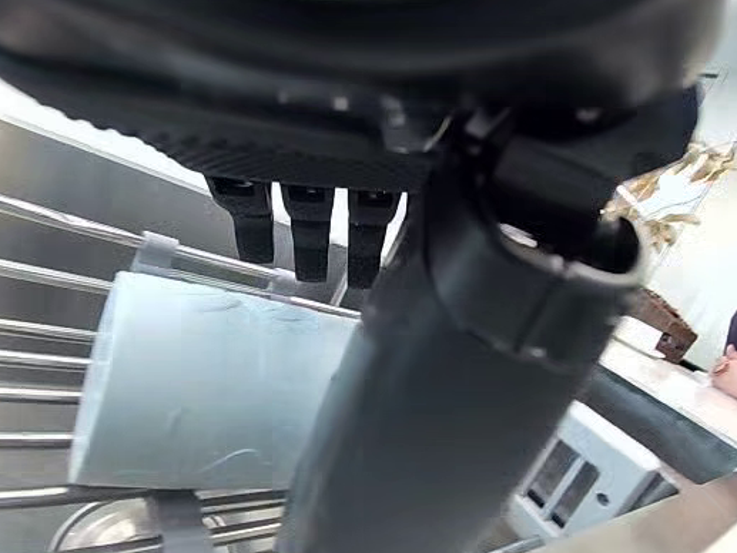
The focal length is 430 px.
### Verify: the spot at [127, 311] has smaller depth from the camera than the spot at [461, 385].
No.

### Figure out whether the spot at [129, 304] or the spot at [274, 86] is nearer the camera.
The spot at [274, 86].

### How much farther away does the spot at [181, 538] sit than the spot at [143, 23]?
5.7 cm.

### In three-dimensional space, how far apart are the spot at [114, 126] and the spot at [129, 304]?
7.2 cm.

